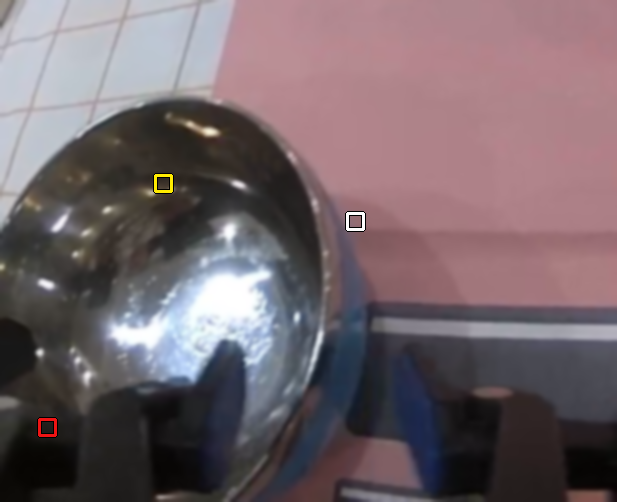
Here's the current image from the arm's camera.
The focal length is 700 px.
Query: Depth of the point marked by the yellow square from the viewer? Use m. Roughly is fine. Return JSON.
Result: {"result_m": 0.20}
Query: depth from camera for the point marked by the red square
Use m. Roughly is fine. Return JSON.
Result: {"result_m": 0.09}
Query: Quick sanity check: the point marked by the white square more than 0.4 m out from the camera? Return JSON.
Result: {"result": false}
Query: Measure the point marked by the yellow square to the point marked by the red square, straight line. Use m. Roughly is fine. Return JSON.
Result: {"result_m": 0.12}
